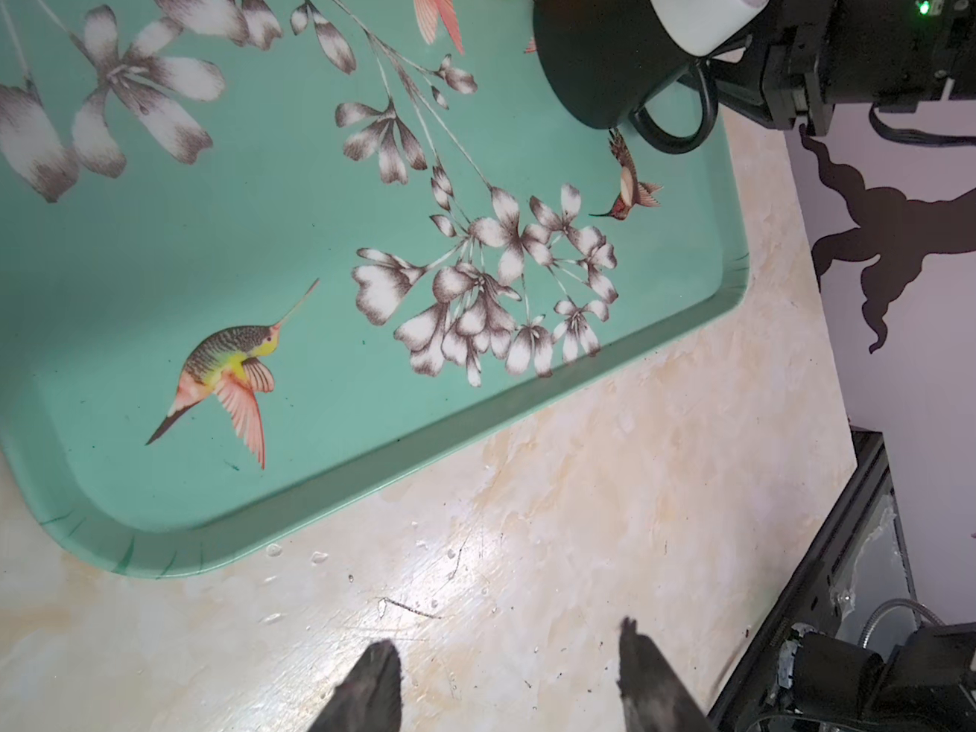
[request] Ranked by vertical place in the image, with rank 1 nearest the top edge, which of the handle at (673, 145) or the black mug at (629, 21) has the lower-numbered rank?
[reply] the black mug
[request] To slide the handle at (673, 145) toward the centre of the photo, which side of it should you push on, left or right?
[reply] right
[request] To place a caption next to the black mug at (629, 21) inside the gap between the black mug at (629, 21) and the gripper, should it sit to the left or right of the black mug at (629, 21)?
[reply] left
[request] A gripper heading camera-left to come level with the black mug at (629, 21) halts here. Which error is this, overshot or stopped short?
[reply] overshot
